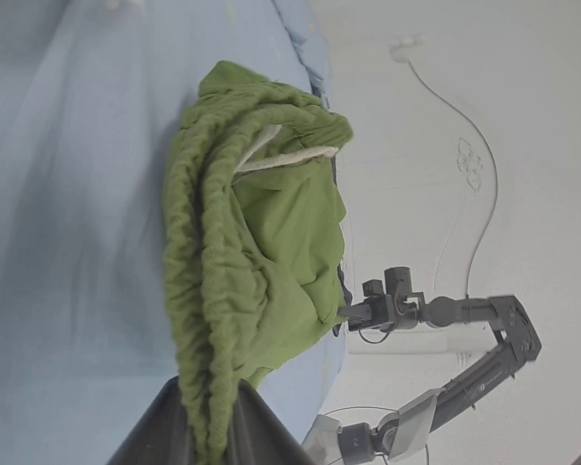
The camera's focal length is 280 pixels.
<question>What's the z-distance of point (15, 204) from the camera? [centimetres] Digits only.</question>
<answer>6.1</answer>
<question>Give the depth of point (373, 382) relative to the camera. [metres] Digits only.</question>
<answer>0.941</answer>
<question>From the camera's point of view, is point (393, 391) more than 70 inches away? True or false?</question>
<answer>False</answer>
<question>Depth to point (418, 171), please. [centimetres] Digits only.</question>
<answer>111.8</answer>
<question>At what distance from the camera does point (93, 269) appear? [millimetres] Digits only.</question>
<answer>91</answer>
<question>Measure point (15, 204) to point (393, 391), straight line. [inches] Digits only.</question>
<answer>43.5</answer>
